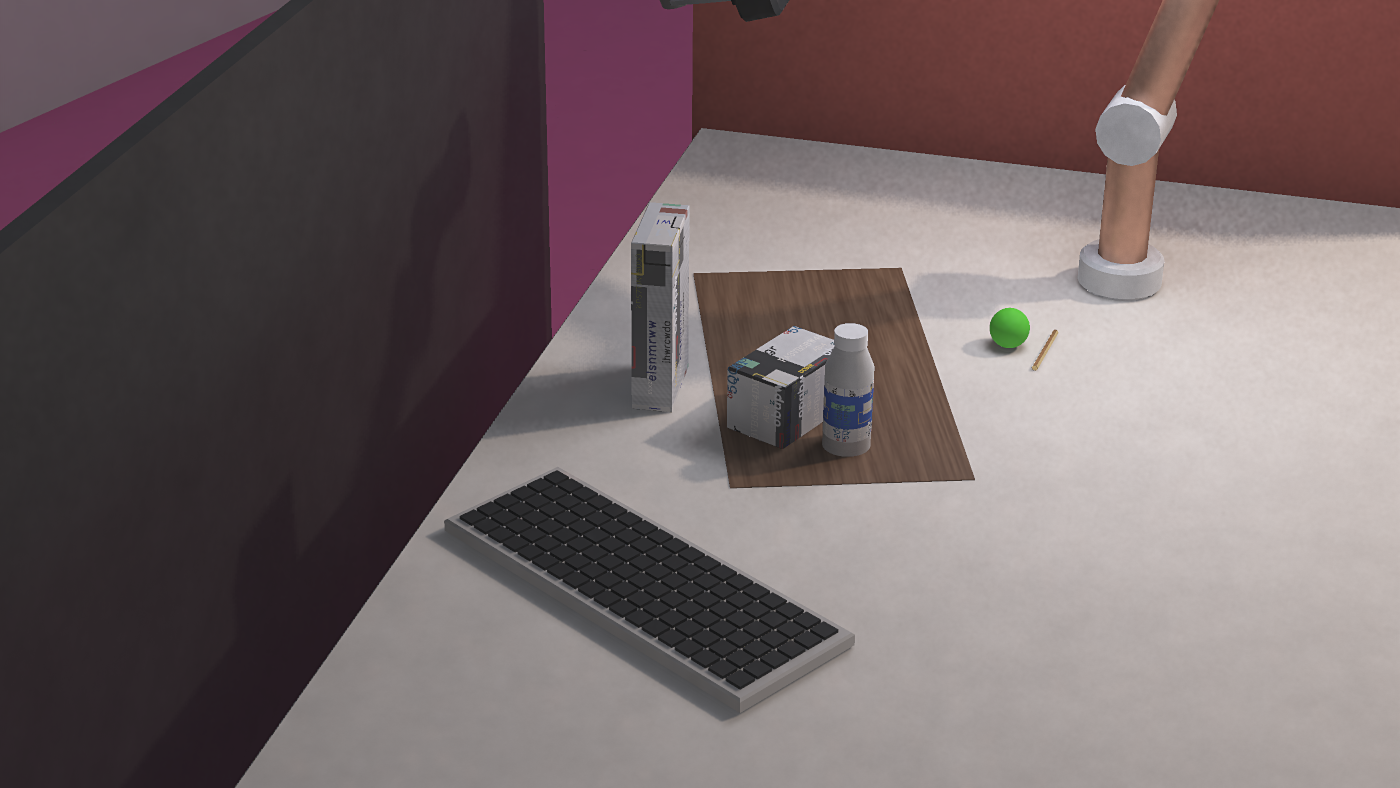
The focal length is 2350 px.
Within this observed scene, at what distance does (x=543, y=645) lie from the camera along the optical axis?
6.147 ft

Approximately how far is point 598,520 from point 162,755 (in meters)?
0.44

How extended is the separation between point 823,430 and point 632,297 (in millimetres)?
213

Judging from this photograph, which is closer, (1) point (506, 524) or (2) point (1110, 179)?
(1) point (506, 524)

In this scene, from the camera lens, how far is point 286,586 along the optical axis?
89.82 inches

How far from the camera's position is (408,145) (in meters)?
2.44

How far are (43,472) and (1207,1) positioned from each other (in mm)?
1179

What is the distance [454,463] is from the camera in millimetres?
2719

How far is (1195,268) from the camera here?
8.148 feet

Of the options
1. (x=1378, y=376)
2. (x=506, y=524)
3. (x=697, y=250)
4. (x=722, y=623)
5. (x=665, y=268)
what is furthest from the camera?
(x=697, y=250)

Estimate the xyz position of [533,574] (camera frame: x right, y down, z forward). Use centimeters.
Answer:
(-13.8, 14.9, 194.0)

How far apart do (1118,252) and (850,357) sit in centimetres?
44.6

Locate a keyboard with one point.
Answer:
[651,588]

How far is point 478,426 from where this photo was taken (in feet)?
9.14

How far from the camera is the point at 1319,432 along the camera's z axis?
2.18 m

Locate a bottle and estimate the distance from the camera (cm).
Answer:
[848,393], 210.2 cm

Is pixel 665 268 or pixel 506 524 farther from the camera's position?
pixel 665 268

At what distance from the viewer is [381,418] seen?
2469mm

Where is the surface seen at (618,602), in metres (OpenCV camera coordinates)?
(-0.066, 0.169, 1.898)
